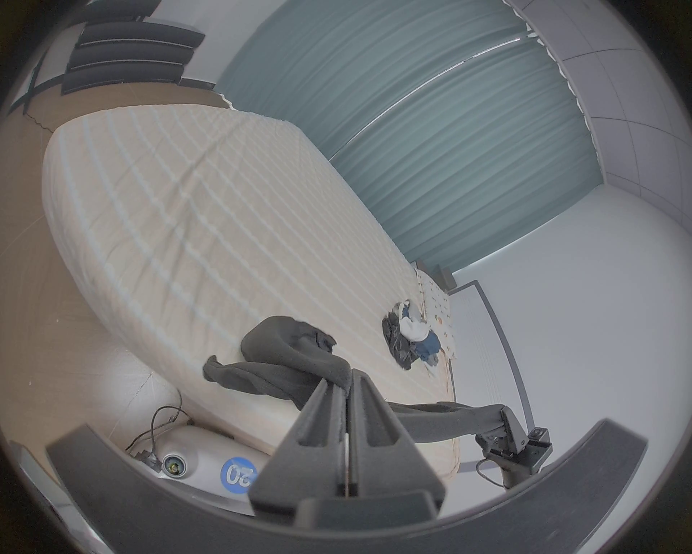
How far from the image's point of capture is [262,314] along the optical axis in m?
0.372

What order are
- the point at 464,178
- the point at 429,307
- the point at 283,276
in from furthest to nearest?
the point at 464,178
the point at 429,307
the point at 283,276

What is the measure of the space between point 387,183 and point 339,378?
5.815 ft

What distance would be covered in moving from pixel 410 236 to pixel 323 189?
3.837ft

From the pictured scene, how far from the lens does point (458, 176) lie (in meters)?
1.370

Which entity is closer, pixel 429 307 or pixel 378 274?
pixel 378 274

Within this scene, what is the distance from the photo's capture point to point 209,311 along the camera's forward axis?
28.8 centimetres

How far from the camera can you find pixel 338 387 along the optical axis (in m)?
0.075

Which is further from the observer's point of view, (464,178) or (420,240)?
(420,240)

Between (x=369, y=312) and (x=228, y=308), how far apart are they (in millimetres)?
509

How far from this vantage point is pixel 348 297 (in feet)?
2.120

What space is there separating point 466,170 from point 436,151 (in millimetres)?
314

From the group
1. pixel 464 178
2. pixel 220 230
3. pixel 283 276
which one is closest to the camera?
pixel 220 230

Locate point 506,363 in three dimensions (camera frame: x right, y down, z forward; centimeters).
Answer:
(100.6, 53.4, 87.6)

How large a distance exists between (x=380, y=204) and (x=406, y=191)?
272mm

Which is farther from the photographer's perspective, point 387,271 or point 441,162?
point 441,162

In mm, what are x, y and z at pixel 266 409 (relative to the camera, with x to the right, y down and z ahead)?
(-144, 242, 283)

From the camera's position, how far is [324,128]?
1.381 m

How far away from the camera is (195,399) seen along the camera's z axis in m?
0.218

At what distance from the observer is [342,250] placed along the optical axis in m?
0.768

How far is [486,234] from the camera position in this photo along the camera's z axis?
1588 millimetres

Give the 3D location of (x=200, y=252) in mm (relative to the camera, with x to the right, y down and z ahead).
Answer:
(-290, -50, 316)

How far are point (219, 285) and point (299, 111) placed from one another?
71.52 inches
